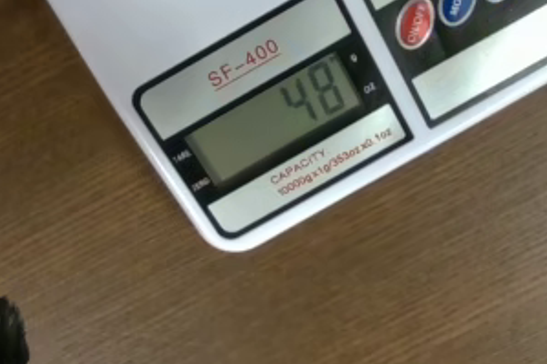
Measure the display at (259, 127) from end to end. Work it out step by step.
Actual size: about 5.2 cm
Edges: (199, 161), (348, 78)
Size in the image = sqrt((348 - 199)^2 + (161 - 78)^2) = 171 px
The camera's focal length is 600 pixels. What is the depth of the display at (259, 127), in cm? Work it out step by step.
Distance from the camera = focal length * actual size / size in the image = 600 * 5.2 / 171 = 18.2 cm
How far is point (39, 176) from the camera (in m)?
0.198
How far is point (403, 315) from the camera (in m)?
0.213
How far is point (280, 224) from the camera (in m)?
0.189
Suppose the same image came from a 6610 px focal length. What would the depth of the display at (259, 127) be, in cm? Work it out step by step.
Distance from the camera = focal length * actual size / size in the image = 6610 * 5.2 / 171 = 201.0 cm
